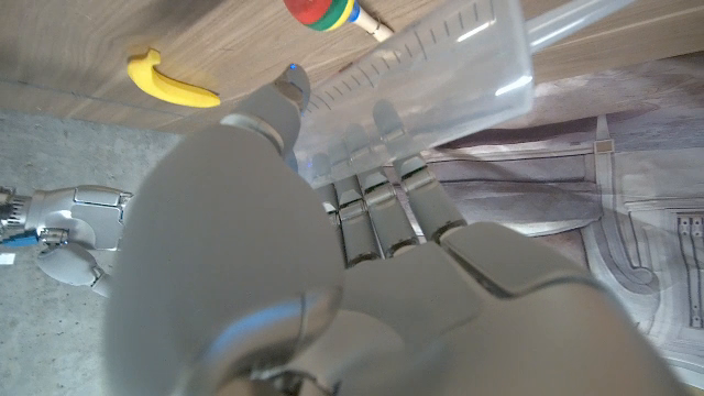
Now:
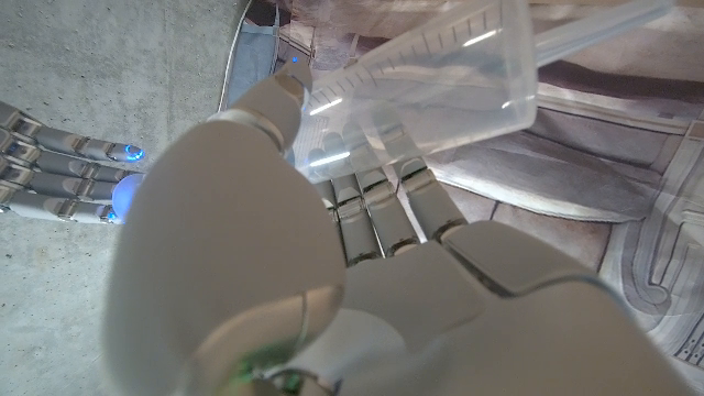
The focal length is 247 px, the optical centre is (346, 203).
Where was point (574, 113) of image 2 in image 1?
[514, 159]
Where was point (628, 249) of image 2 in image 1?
[601, 244]
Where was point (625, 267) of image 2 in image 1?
[607, 260]
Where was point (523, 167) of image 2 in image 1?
[495, 206]
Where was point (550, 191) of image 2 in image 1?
[523, 218]
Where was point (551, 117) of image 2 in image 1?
[500, 165]
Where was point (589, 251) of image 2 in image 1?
[574, 255]
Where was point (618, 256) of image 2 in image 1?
[597, 253]
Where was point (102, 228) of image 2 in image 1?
hidden
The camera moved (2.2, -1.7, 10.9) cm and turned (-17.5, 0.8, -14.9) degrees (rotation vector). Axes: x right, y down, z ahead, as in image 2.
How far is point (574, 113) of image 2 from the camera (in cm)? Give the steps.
In image 1: (514, 159)
Lens distortion: small, but non-square pixels can throw off triangulation
Depth ≈ 41.3 cm
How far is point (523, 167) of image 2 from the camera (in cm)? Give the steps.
In image 1: (495, 206)
Lens distortion: small
With the camera's turn undone = (495, 206) rotated by (17.5, -0.8, 14.9) degrees = (497, 169)
Parallax in x = 497 - 523 = -26 px
Pixels from centre = 497 - 346 = 151 px
Depth = (focal length * move right - pixels from centre * move ahead) / parallax = (247 * 2.2 - 151 * 10.9) / (-26) = (543.4 - 1645.9) / (-26) = -1102.5 / (-26) = 42.4 cm
